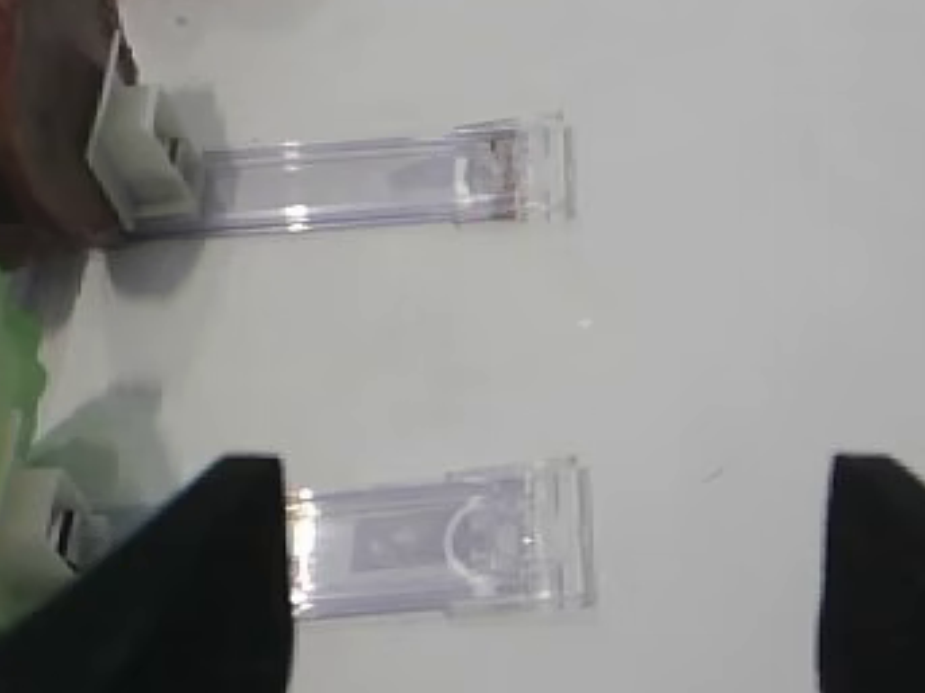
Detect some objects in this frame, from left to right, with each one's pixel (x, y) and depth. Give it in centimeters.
- clear plastic rail: [513, 168]; 42.1 cm
- clear plastic rail: [513, 537]; 34.4 cm

